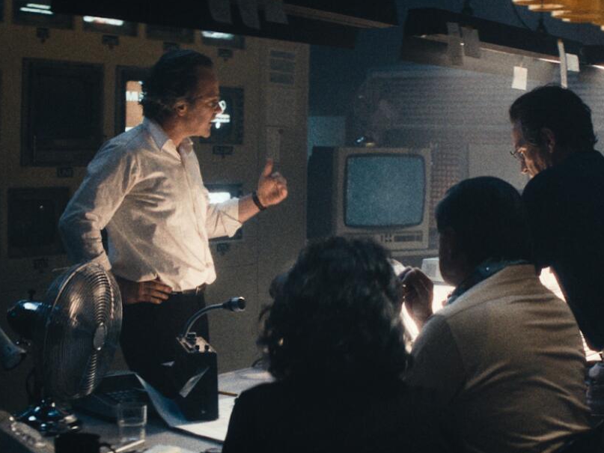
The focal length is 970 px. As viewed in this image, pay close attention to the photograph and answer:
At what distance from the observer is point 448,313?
5.46ft

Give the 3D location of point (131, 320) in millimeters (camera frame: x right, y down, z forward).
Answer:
(-493, 273, 2842)

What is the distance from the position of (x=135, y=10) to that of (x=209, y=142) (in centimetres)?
209

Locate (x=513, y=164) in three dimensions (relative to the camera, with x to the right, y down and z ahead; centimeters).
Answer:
(112, -33, 507)

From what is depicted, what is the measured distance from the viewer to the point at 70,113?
3.62 meters

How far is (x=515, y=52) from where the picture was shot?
3250 mm

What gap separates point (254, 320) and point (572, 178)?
2369 millimetres

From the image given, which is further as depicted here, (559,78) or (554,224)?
(559,78)

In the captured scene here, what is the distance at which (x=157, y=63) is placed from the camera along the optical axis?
2.85 m

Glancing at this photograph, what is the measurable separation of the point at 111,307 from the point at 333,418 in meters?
0.86

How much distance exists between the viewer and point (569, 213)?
2288 millimetres

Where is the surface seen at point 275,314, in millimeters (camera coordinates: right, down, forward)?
(-38, 125, 1395)

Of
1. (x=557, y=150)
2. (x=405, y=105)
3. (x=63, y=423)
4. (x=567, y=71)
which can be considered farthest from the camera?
(x=405, y=105)

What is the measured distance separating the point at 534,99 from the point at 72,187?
182 cm

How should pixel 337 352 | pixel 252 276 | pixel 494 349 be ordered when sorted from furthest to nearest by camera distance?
pixel 252 276
pixel 494 349
pixel 337 352

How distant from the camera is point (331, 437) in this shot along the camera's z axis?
4.21 feet

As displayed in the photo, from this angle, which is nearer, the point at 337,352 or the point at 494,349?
the point at 337,352

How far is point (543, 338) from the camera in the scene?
1.72 m

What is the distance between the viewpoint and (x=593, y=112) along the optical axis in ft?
19.8

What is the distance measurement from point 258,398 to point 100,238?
4.73ft

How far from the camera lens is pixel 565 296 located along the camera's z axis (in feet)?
7.89

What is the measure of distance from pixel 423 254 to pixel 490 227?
3215mm
